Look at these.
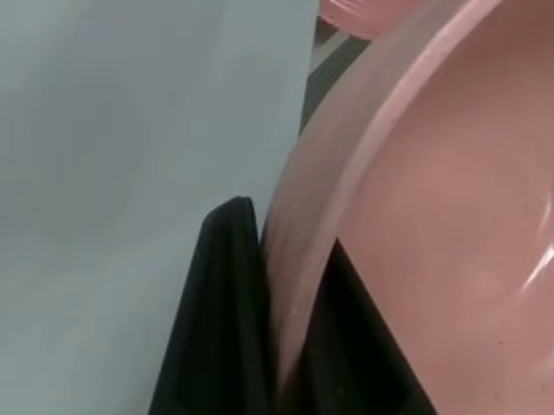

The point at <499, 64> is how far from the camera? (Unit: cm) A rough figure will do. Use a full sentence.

From the viewpoint of this photo, the point at <499, 64> is 13 cm away.

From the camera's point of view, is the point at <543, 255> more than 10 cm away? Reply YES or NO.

YES

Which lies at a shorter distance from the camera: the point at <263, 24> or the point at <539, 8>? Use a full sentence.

Of the two, the point at <263, 24> and the point at <539, 8>, the one nearest the camera is the point at <539, 8>.

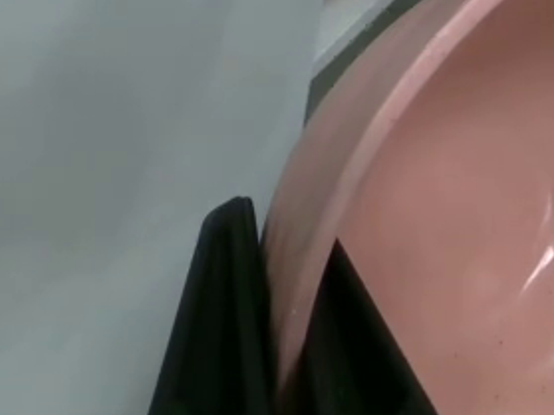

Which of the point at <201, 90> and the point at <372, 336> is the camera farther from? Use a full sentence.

Between the point at <372, 336> and the point at <201, 90>, the one that lies farther from the camera is the point at <201, 90>.

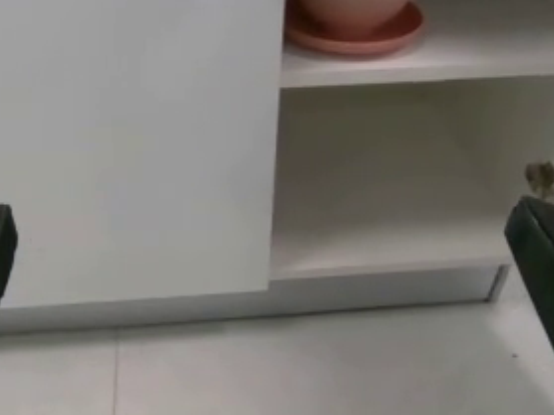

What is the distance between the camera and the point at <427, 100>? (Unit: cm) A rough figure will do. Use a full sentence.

From the lens, the point at <427, 100> is about 114 cm away.

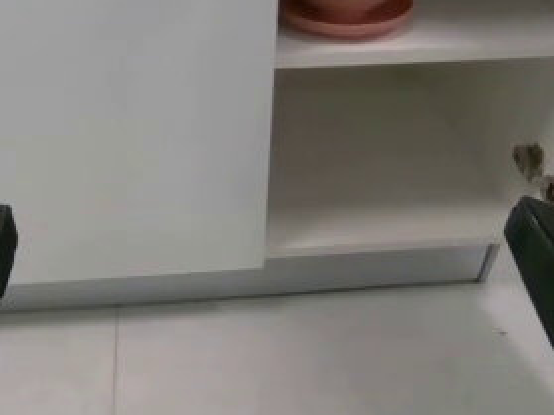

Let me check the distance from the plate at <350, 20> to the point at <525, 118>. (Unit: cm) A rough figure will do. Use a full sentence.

Between the plate at <350, 20> and the point at <525, 118>, the distance is 30 cm.

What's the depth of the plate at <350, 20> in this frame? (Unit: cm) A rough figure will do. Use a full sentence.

The plate at <350, 20> has a depth from the camera of 76 cm.

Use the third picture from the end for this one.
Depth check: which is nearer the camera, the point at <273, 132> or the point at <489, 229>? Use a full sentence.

Looking at the point at <273, 132> and the point at <489, 229>, what sits nearer the lens is the point at <489, 229>.

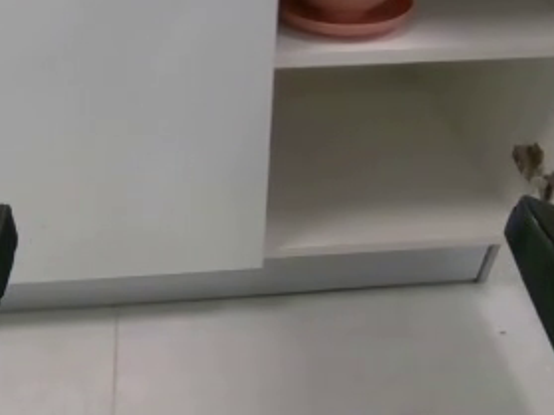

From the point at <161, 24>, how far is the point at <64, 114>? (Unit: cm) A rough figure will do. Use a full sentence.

The distance of the point at <161, 24> from the point at <64, 114> is about 14 cm.

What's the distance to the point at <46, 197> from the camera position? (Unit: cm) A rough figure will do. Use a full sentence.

The distance between the lens and the point at <46, 197> is 75 cm.

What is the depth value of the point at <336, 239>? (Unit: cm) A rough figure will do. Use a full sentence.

The camera is separated from the point at <336, 239> by 90 cm.

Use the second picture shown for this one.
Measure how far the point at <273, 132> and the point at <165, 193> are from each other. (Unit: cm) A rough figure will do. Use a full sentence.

As the crow flies, the point at <273, 132> to the point at <165, 193> is 7 cm.

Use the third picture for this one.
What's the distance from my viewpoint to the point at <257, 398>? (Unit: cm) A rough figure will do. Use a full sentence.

The estimated depth of the point at <257, 398> from the camera is 83 cm.

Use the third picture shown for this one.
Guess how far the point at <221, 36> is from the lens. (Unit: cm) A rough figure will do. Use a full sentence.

The image puts the point at <221, 36> at a depth of 64 cm.

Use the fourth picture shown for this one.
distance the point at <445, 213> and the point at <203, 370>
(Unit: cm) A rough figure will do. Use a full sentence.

The straight-line distance between the point at <445, 213> and the point at <203, 370> is 41 cm.

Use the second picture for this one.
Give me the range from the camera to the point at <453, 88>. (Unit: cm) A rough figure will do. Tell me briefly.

The point at <453, 88> sits 13 cm from the camera.

